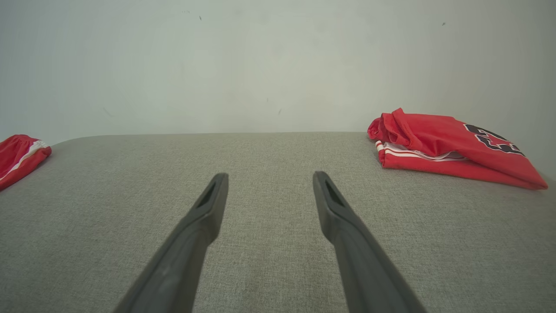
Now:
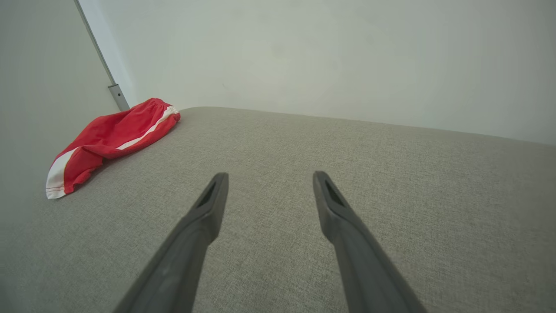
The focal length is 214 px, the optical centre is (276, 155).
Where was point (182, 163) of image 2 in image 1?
[49, 194]
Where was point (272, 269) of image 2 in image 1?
[126, 257]
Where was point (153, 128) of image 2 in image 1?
[16, 166]
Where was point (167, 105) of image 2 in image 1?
[34, 140]
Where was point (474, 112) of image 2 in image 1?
[319, 116]
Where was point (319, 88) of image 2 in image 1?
[203, 108]
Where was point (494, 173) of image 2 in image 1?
[307, 156]
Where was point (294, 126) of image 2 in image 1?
[171, 144]
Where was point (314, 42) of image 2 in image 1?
[190, 69]
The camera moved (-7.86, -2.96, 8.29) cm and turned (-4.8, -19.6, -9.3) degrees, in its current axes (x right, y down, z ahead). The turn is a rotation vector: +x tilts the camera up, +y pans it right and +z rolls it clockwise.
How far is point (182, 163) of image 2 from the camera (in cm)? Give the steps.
Same point in image 1: (49, 194)
Lens distortion: too large to triangulate
Depth by eye ≈ 31.3 cm
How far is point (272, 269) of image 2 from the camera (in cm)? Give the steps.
Same point in image 1: (126, 257)
Lens distortion: small
With the camera's turn undone = (126, 257) rotated by (4.8, 19.6, 9.3) degrees = (209, 207)
Disparity in x = 209 − 272 = -63 px
Pixels from centre = 209 − 276 = -67 px
Depth = (focal length × move right − pixels from centre × move ahead) ÷ disparity = (214 × (-7.86) − (-67) × 8.29) ÷ (-63) = (-1682.04 − (-555.43)) ÷ (-63) = -1126.61 ÷ (-63) = 17.9 cm
